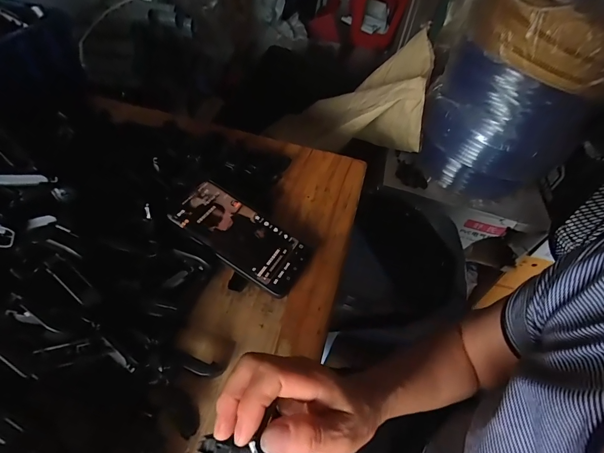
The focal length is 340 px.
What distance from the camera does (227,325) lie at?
0.345 meters

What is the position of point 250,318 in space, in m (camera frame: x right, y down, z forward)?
(-0.054, 0.096, 0.351)

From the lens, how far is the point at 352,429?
0.724 feet

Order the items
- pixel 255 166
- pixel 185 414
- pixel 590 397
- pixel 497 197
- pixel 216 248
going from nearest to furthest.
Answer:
pixel 590 397, pixel 185 414, pixel 216 248, pixel 255 166, pixel 497 197

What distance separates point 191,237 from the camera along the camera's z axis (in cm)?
36.8

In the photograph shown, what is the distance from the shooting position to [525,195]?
866mm

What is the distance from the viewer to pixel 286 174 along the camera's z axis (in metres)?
0.502

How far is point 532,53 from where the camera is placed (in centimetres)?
63.7

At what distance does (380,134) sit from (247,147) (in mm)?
463

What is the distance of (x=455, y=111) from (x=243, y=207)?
0.591 metres

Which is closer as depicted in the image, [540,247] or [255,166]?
[255,166]

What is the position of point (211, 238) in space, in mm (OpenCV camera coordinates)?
(-100, 13, 372)

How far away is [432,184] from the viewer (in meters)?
0.899

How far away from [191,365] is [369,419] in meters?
0.161

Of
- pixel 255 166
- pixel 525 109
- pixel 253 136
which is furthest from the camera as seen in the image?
pixel 525 109

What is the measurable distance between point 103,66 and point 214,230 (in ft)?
1.876

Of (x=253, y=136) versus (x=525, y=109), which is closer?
(x=253, y=136)

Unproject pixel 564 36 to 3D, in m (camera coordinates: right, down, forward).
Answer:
(0.454, -0.329, 0.583)

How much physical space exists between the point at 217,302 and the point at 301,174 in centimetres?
23.4

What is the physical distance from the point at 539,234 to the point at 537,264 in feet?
0.458

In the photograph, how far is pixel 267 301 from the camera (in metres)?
0.364

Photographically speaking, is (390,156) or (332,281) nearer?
(332,281)

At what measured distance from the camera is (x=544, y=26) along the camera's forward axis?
63.1cm
